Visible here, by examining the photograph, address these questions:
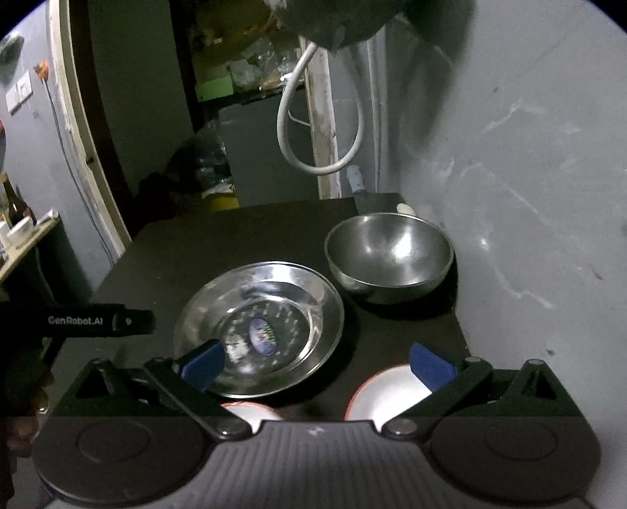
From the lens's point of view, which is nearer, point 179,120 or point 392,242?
point 392,242

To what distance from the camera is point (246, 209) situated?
1.607 feet

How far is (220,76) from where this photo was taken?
5.025 feet

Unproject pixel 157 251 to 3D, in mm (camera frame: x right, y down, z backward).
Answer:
(-263, -33, -422)

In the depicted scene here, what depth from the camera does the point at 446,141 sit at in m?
0.25

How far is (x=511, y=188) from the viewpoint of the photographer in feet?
0.51

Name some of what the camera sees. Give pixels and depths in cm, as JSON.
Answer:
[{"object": "dark table", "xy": [220, 243], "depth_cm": 41.5}, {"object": "steel bowl", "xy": [387, 250], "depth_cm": 31.2}, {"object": "grey wall", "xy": [528, 195], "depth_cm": 13.6}, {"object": "steel plate", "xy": [282, 289], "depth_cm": 30.2}]

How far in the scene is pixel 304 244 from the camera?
387 mm

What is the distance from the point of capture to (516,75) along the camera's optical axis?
11.3cm

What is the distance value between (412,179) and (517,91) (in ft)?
0.89

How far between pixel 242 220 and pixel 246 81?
5.118ft

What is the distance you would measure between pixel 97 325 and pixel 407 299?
0.25 meters

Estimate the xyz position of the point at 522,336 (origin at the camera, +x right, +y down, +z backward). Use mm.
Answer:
(135, 42, -154)

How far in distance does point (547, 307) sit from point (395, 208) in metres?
0.32

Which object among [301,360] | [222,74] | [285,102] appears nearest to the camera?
[301,360]

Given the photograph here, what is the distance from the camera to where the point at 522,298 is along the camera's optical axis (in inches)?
6.07

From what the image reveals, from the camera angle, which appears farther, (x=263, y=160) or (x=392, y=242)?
(x=263, y=160)

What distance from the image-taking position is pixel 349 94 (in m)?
0.57
